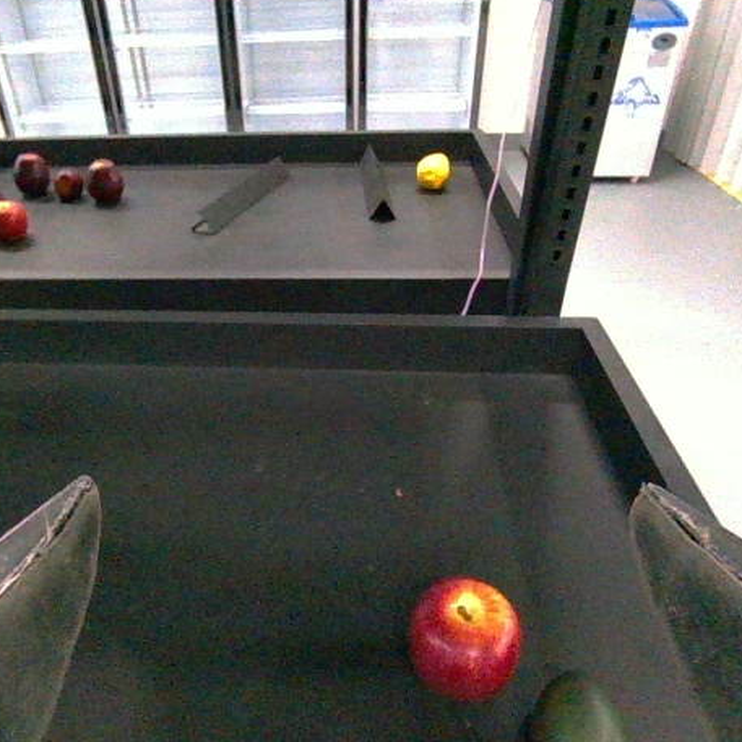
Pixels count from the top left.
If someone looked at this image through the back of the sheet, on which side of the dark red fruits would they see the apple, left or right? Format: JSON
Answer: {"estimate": "left"}
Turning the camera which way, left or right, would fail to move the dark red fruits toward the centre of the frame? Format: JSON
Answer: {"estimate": "right"}
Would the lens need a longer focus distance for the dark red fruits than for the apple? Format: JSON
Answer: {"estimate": "yes"}
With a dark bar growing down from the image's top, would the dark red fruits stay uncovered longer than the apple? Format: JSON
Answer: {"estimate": "no"}
